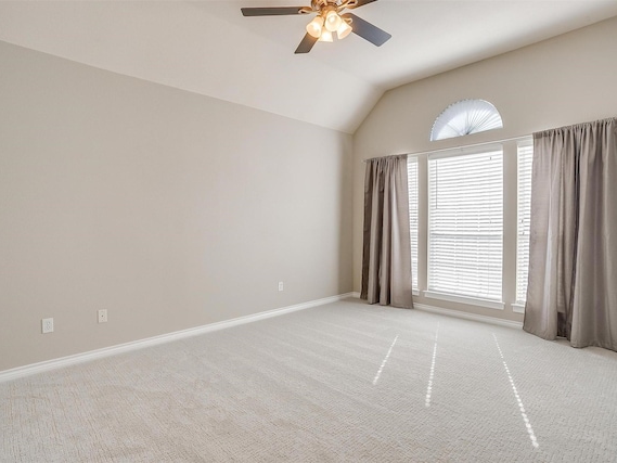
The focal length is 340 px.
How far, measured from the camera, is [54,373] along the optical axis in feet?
8.88

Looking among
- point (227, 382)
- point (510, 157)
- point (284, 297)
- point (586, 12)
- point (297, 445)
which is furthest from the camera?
point (284, 297)

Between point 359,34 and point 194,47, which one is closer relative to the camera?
point 359,34

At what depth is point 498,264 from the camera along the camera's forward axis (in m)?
4.02

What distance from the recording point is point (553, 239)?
345 cm

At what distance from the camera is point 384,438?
187cm

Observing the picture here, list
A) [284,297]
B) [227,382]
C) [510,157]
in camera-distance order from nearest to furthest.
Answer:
[227,382]
[510,157]
[284,297]

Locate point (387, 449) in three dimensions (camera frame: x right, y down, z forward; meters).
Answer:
(0.42, 1.15, 1.78)

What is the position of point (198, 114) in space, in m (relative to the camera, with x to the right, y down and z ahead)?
(-1.20, -1.29, 3.69)

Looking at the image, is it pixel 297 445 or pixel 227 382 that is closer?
pixel 297 445

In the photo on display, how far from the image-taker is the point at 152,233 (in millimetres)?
3365

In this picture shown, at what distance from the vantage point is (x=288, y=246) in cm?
463

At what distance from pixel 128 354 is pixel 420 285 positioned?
362 centimetres

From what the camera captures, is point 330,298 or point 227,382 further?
point 330,298

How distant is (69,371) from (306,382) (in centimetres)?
195

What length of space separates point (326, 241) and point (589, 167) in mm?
3166

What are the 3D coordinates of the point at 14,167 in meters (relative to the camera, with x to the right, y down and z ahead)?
(-2.31, -0.50, 2.63)

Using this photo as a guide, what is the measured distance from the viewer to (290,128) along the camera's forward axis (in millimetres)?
4608

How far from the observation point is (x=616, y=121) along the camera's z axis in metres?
3.16

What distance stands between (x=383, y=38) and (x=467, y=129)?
7.02 ft

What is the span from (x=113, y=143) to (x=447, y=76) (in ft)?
13.1

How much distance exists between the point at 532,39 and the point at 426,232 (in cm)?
244

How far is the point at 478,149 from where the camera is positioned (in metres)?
4.13
